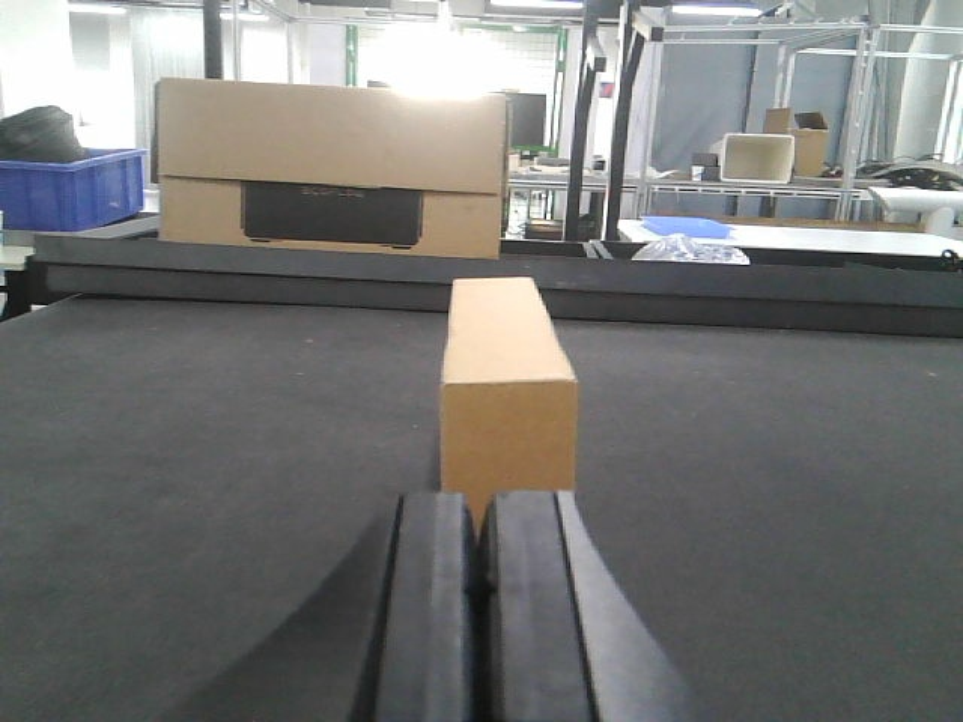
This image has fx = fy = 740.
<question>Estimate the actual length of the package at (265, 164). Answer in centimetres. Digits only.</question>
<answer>46.2</answer>
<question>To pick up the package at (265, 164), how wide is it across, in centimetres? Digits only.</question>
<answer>21.4</answer>
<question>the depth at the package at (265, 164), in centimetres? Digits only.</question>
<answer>101.0</answer>
